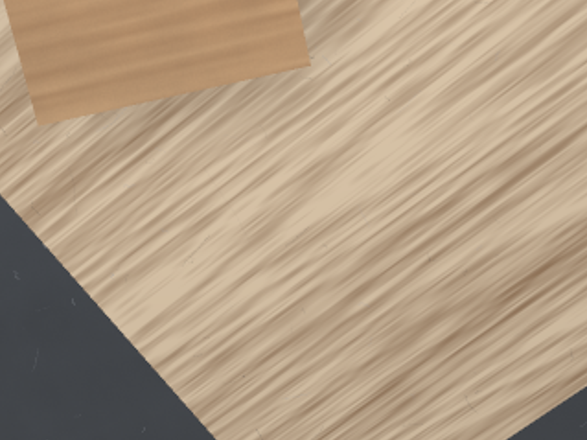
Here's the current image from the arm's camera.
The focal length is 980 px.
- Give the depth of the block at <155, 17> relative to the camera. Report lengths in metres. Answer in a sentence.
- The z-distance from the camera to the block at <155, 17> is 0.332 m.
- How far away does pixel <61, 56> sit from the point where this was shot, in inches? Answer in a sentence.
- Pixel <61, 56> is at a depth of 13.2 in.
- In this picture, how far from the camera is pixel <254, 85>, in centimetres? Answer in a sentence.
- Pixel <254, 85> sits 38.7 cm from the camera.
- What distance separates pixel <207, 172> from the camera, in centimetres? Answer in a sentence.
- The estimated depth of pixel <207, 172> from the camera is 39.7 cm.
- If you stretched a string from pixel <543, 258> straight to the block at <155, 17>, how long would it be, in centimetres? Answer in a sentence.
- Measured in 3D, the distance from pixel <543, 258> to the block at <155, 17> is 19.1 cm.
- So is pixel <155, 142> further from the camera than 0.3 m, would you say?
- yes
